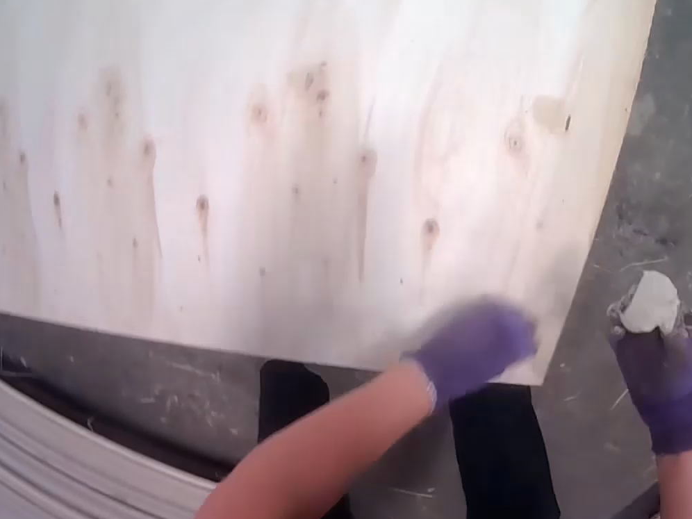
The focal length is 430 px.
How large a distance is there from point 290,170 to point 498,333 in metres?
0.27

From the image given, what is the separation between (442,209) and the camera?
423 mm

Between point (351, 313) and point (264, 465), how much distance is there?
0.24 meters

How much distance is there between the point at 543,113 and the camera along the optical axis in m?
0.36

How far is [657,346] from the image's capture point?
28.7 cm

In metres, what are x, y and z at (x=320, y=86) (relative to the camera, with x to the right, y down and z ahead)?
(-0.031, -0.164, 0.387)

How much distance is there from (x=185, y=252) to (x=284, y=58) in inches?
9.49

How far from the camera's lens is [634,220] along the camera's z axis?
2.231ft

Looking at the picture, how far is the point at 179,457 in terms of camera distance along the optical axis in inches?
44.51

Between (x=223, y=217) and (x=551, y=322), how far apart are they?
393 mm

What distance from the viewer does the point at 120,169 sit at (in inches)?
17.82

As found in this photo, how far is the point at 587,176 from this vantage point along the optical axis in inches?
15.00

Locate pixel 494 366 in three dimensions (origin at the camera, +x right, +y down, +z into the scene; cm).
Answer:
(15.3, 11.1, 41.5)

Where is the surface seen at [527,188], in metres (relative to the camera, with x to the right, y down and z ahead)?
(0.179, -0.075, 0.399)

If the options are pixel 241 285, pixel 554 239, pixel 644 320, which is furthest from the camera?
pixel 241 285

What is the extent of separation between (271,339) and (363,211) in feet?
0.66

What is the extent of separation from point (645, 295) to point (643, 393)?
0.10 meters

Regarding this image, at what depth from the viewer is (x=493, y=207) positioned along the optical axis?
0.41 metres

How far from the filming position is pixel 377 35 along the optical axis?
1.183 feet

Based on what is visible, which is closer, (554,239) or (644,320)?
(644,320)

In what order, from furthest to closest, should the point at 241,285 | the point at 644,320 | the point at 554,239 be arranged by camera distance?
1. the point at 241,285
2. the point at 554,239
3. the point at 644,320
